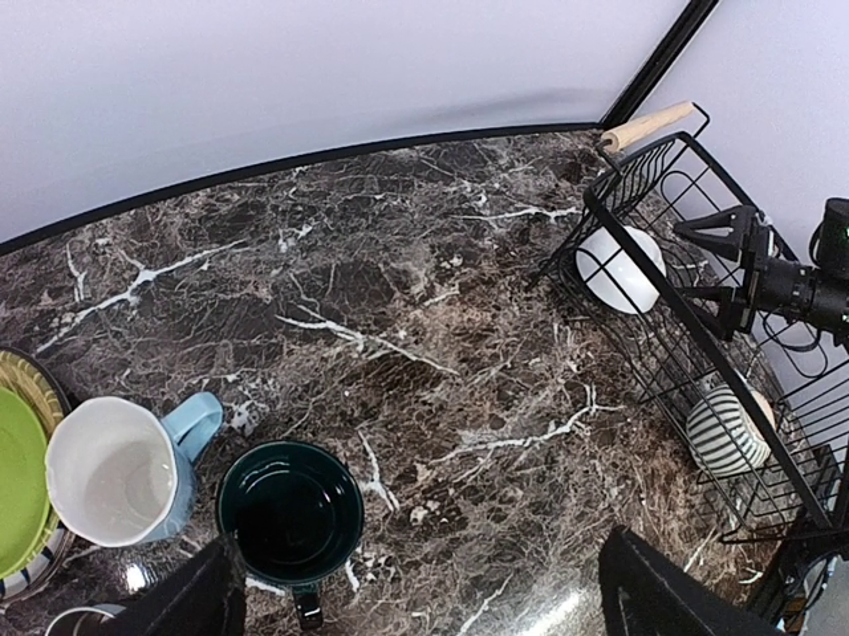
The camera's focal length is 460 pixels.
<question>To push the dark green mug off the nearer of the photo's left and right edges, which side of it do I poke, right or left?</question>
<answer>Right</answer>
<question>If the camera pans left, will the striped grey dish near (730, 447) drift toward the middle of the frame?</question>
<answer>No</answer>
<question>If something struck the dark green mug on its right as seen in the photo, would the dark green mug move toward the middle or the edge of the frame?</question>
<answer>The edge</answer>
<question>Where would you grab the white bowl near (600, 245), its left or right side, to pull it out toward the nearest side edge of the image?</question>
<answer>Right</answer>
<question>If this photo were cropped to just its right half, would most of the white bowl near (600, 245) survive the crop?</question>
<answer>Yes</answer>
